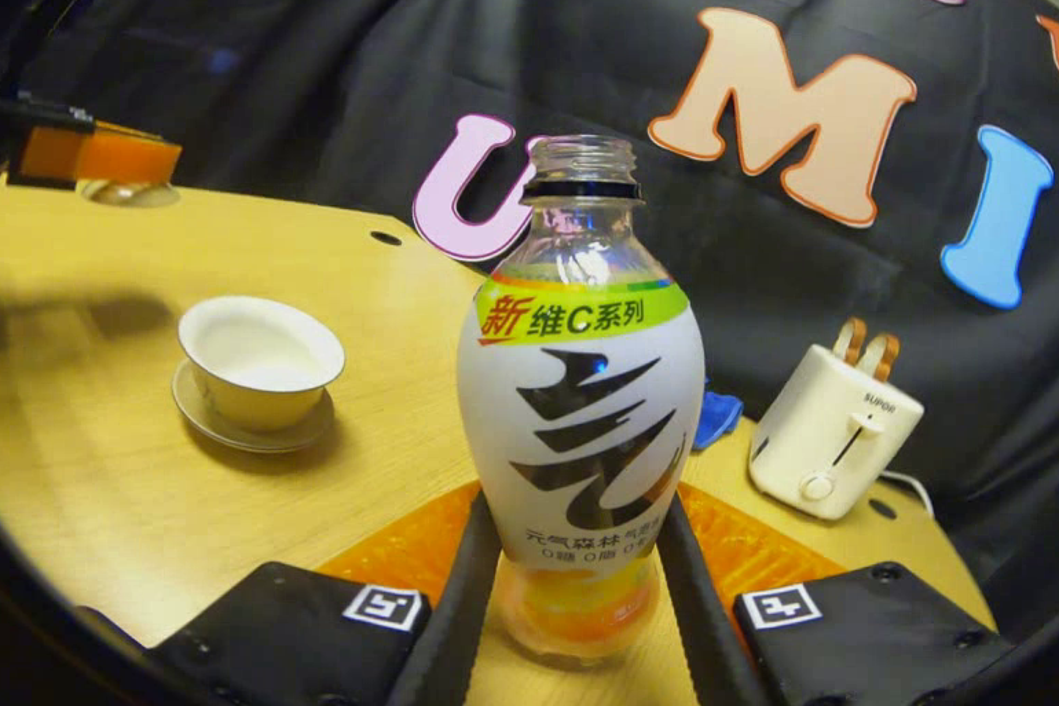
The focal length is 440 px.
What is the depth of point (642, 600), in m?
0.122
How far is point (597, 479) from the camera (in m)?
0.088
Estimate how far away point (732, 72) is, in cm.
58.2
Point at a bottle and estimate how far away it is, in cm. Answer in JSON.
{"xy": [578, 335], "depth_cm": 8.3}
